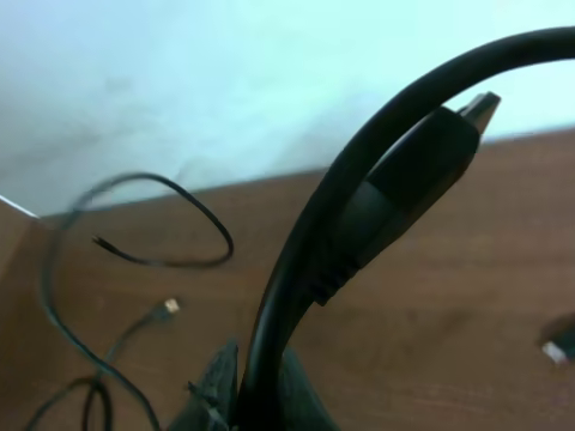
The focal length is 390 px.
the point at (x=497, y=116) vs the point at (x=37, y=365) nearer:
The point at (x=497, y=116).
the pale wall @ (x=181, y=72) depth value:
14 in.
the point at (x=97, y=304) depth value:
20 in.
the point at (x=290, y=95) / the point at (x=97, y=304) distance:
15 in.
farther target (the point at (x=527, y=326), the point at (x=290, y=95)):
The point at (x=290, y=95).
